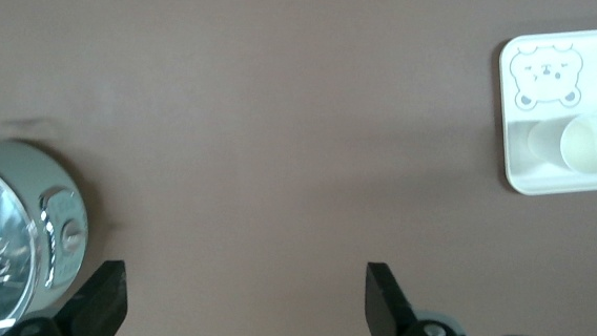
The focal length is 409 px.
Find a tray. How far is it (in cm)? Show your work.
Position in the image: (509, 116)
Opposite edges: (551, 33), (551, 193)
Span in the image = 193 - 33 = 160 px
True span ≈ 22.4 cm
Distance from the camera = focal length * true span / span in the image = 409 * 22.4 / 160 = 57.3 cm
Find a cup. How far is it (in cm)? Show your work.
Position in the image: (586, 143)
Opposite edges: (565, 118), (565, 166)
Span in the image = 166 - 118 = 48 px
True span ≈ 5.9 cm
Distance from the camera = focal length * true span / span in the image = 409 * 5.9 / 48 = 50.3 cm
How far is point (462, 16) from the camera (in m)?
0.571
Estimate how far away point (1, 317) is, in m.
0.506
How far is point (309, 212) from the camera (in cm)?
58.1
